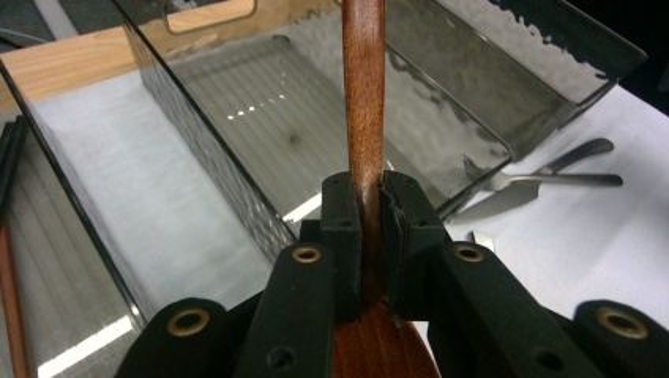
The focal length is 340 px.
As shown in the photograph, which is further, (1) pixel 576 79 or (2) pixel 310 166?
(1) pixel 576 79

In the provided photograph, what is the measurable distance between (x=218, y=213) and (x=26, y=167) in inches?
5.24

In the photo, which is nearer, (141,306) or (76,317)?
(141,306)

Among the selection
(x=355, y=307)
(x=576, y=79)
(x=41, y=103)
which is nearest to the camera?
(x=355, y=307)

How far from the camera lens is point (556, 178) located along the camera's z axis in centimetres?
31.3

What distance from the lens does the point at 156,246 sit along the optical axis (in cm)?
22.2

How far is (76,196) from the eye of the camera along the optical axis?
0.154 meters

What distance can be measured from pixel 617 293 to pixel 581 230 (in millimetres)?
54

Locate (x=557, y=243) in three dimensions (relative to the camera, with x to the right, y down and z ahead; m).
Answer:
(0.185, 0.045, 0.280)

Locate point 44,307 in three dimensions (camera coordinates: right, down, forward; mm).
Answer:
(-162, 67, 190)

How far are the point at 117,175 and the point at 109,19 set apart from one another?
52.00 inches

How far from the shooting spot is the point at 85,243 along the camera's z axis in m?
0.212

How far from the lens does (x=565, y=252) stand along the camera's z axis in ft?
0.907

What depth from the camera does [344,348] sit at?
0.268 ft

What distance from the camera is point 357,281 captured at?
0.262 feet

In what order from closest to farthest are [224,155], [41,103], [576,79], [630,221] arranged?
[224,155]
[41,103]
[630,221]
[576,79]

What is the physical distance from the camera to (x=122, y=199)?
0.771 feet

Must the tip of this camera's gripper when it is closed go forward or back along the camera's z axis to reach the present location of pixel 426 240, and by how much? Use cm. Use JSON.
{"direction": "back", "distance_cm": 3.5}

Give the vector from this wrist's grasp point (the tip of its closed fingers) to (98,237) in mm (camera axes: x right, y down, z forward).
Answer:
(-110, 14, 32)

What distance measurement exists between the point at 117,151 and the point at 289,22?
20.4 cm

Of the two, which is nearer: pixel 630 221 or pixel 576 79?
pixel 630 221

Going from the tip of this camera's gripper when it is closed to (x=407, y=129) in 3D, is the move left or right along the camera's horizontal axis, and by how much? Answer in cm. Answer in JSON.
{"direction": "right", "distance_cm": 5.1}

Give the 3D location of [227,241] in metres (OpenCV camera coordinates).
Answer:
(-0.072, 0.036, 0.232)

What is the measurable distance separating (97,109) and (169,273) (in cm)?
15.6

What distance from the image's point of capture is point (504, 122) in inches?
12.08

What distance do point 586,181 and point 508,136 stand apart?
0.090 meters

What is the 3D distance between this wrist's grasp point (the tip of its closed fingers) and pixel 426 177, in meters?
0.191
